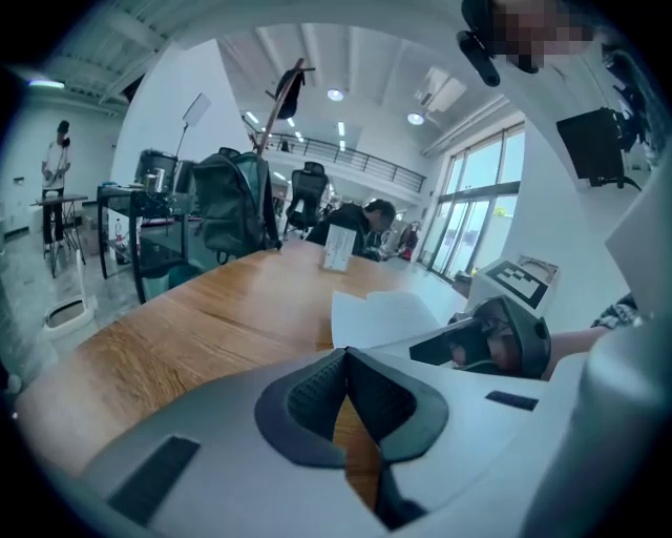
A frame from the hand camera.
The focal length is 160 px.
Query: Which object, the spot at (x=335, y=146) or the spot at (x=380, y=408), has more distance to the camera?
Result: Farther: the spot at (x=335, y=146)
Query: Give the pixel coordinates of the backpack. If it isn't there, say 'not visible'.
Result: (x=227, y=205)
